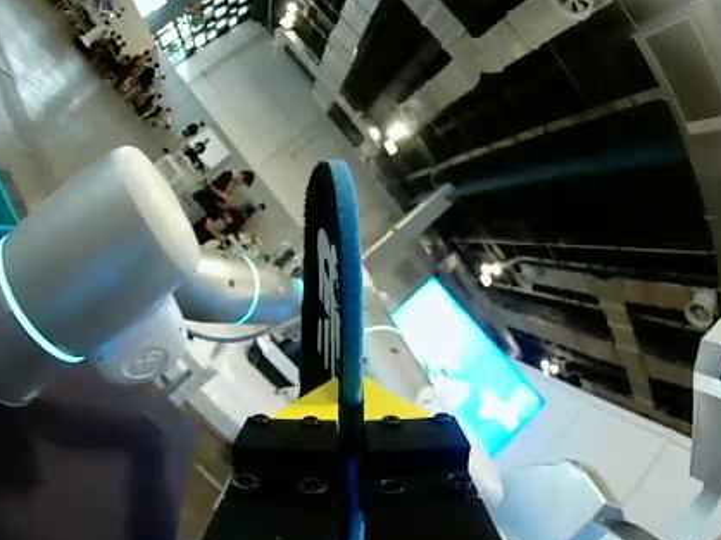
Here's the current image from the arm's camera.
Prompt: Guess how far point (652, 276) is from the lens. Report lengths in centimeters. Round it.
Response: I'd say 437 cm.

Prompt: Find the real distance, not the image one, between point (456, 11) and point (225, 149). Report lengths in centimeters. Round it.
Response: About 553 cm.

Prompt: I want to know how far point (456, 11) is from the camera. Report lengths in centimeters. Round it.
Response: Depth: 431 cm.

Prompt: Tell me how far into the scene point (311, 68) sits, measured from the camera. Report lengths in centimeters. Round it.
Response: About 831 cm.

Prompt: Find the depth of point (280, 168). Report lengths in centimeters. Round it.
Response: Roughly 836 cm.

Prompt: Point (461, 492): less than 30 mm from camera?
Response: nope

